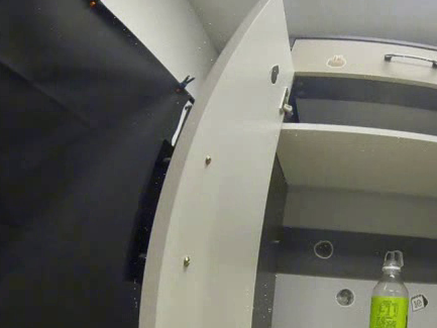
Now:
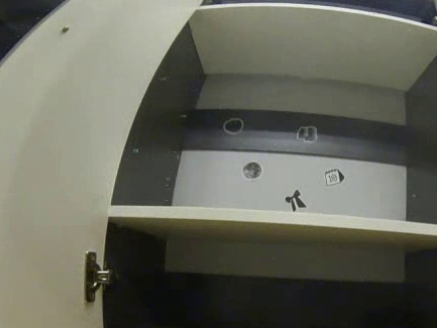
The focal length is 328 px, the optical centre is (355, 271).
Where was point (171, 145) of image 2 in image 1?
[266, 269]
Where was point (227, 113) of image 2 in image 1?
[315, 234]
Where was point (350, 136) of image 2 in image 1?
[432, 259]
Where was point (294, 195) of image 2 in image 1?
hidden
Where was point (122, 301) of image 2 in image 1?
out of view
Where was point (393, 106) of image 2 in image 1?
out of view
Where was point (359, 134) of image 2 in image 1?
out of view
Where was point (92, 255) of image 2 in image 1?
out of view
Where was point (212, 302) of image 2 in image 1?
out of view
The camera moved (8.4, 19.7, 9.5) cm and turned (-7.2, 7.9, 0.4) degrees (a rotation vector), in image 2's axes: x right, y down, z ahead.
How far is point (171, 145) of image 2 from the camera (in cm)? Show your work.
Match in image 1: (266, 269)
Lens distortion: too large to triangulate
Depth by eye ≈ 48.3 cm
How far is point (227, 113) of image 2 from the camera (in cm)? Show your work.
Match in image 1: (315, 234)
Lens distortion: too large to triangulate
Depth by eye ≈ 57.2 cm
